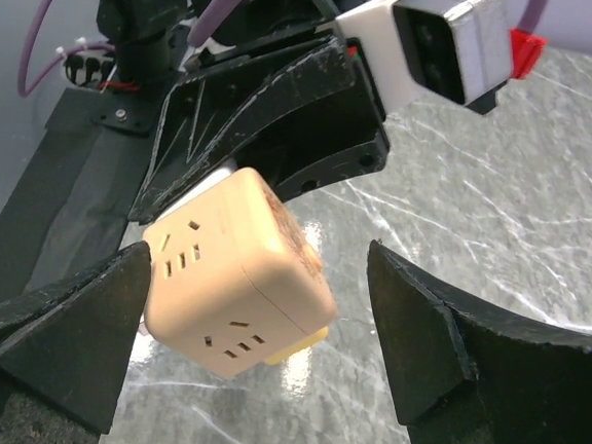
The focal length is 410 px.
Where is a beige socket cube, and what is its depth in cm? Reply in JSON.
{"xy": [238, 292], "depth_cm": 13.2}
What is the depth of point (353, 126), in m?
0.198
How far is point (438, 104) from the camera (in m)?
0.555
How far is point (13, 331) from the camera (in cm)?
7.4
